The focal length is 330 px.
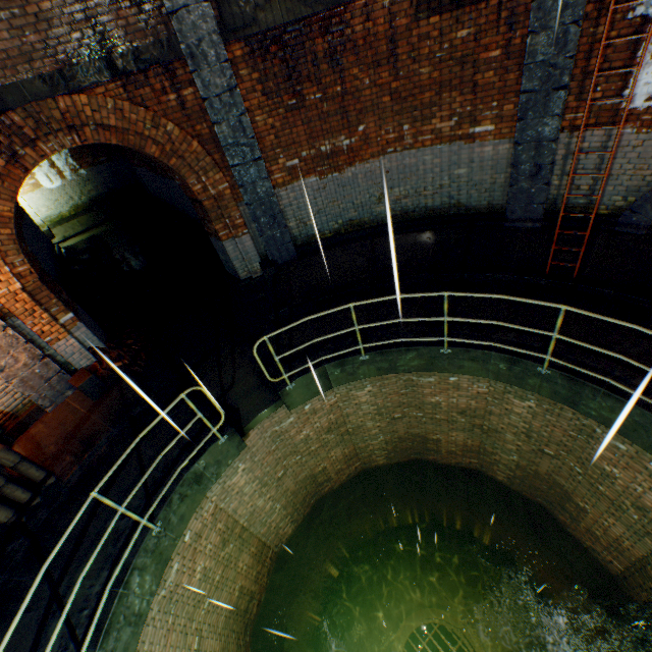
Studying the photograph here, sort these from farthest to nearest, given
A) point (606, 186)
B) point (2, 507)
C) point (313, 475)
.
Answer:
point (313, 475), point (606, 186), point (2, 507)

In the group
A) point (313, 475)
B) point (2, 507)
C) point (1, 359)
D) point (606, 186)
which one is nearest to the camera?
point (2, 507)

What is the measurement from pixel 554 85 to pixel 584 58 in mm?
444

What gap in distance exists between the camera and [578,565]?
306 inches

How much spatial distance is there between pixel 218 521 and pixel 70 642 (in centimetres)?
262

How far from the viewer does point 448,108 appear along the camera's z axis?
6098 mm

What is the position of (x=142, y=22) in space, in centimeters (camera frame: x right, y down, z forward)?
(-290, -477, 513)

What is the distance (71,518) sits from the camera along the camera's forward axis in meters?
4.95

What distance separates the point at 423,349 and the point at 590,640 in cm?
959

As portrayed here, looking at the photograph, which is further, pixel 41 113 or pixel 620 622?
pixel 620 622

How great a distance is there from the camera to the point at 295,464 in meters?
7.80

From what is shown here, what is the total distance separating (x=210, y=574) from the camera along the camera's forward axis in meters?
6.08

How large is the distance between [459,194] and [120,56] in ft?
21.7

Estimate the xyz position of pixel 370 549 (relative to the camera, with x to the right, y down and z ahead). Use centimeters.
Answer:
(171, 863, 1259)

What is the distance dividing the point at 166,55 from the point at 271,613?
39.8ft

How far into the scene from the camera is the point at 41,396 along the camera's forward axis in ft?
19.6

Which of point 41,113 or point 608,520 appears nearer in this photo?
point 41,113

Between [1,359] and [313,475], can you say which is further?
[313,475]

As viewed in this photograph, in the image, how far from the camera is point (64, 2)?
470cm

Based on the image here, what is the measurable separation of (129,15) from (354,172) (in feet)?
14.6

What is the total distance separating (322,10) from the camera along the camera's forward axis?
5.36 meters

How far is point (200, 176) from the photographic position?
6594 mm

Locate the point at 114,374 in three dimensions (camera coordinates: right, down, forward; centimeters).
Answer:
(-440, 101, 678)
